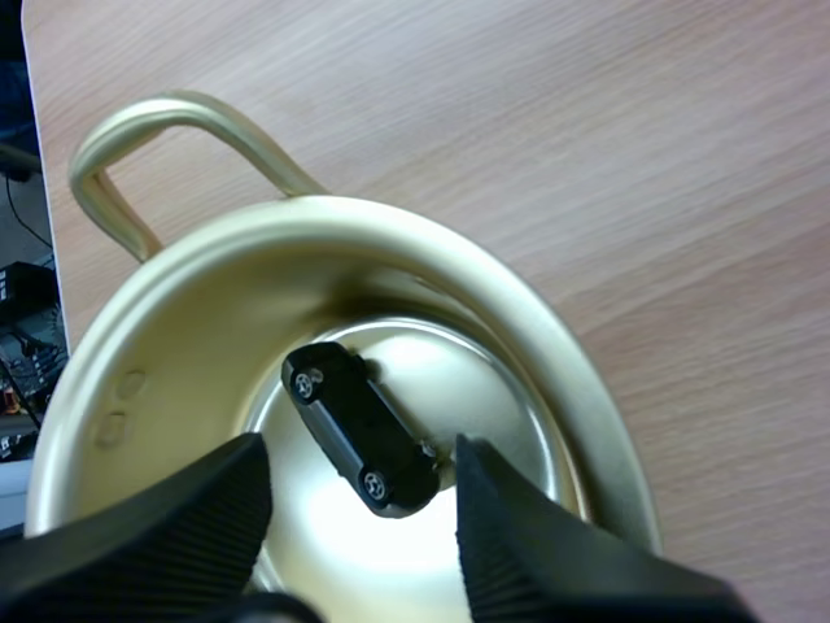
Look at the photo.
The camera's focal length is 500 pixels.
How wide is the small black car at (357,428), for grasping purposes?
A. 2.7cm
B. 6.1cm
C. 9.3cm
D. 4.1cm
A.
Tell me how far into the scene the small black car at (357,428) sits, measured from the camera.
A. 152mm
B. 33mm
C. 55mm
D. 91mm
A.
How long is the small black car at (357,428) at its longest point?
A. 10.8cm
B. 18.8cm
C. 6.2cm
C.
